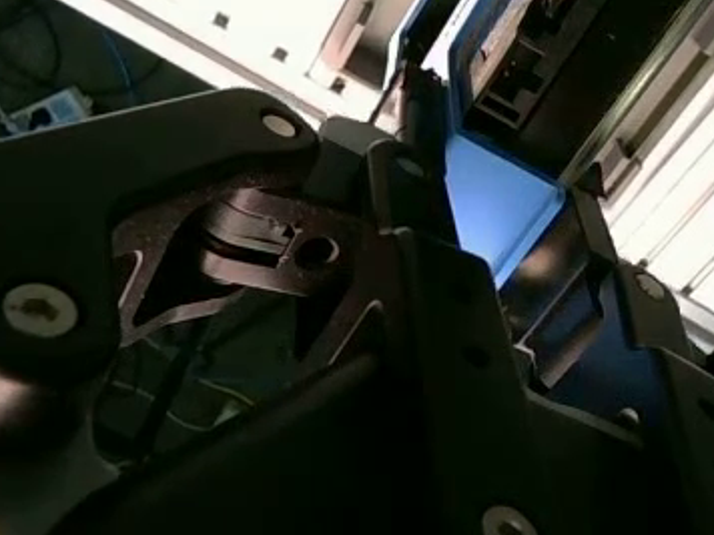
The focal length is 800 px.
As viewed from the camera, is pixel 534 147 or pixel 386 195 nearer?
pixel 386 195

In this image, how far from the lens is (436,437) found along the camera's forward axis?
0.240 feet

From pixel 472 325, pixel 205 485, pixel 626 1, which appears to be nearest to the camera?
pixel 205 485

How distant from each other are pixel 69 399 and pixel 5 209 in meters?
0.021

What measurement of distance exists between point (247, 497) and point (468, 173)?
0.239ft

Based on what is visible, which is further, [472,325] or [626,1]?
[626,1]

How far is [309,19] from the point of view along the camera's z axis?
1.527 ft

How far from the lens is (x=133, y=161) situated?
9.1 cm

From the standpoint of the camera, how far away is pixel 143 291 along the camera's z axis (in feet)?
0.326

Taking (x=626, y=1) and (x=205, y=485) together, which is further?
(x=626, y=1)

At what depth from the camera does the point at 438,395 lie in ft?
0.254

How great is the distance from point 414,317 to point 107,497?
3.5 centimetres

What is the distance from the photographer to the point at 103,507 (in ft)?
0.208

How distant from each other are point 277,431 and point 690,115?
0.460m

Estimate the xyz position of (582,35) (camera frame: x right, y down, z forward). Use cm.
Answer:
(3.7, -3.8, 12.6)

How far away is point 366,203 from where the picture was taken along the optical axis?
0.111 metres

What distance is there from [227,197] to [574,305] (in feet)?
0.187

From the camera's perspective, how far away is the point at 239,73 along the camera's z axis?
49.1 cm

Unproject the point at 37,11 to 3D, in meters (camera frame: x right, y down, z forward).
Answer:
(-0.532, -0.429, 1.335)

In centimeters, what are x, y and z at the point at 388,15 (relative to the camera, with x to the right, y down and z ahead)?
(1.8, -14.7, 45.2)

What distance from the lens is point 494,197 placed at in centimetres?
12.9

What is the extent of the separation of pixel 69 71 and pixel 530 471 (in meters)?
1.452

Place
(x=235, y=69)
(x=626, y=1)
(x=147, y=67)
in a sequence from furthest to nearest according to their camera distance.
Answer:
(x=147, y=67)
(x=235, y=69)
(x=626, y=1)
